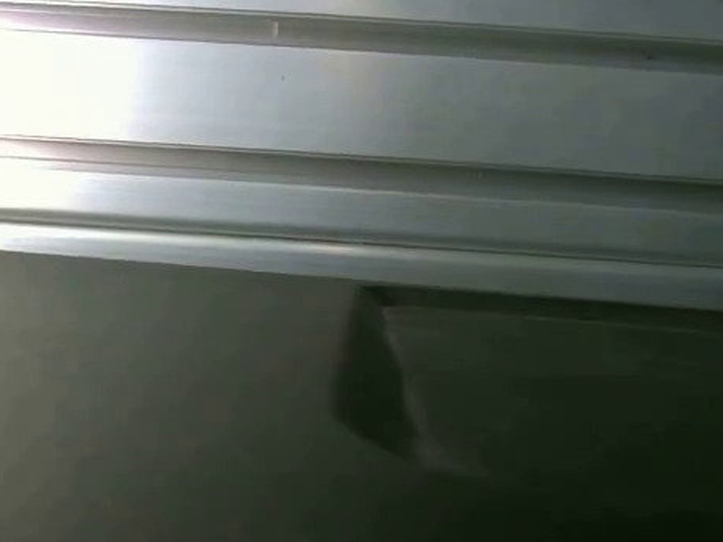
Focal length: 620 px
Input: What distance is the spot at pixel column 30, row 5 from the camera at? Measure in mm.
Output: 187
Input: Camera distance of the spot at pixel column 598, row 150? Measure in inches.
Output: 7.7
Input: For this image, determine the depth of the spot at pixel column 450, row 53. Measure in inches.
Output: 7.3
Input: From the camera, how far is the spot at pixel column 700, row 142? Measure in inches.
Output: 7.6
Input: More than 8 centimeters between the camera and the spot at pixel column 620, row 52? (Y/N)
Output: Y
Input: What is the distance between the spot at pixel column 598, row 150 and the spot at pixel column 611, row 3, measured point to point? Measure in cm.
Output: 4.3
